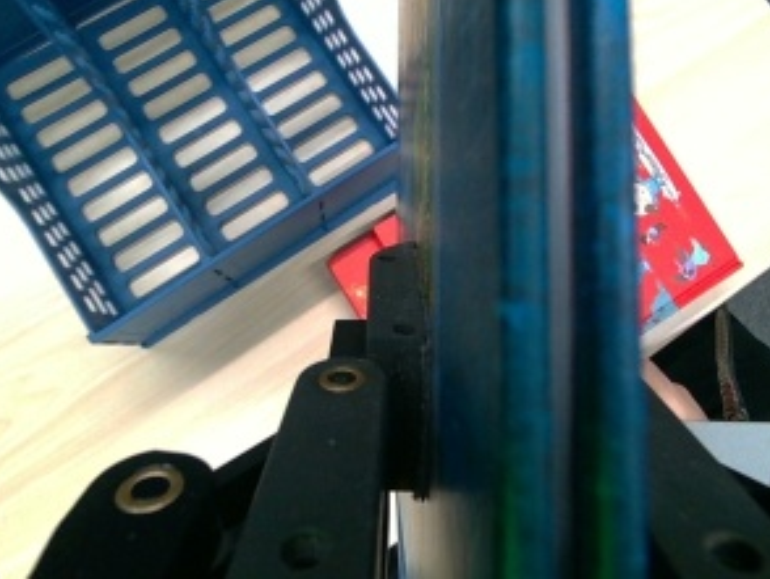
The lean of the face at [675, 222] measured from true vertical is 89°.
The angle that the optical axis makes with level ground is 83°.
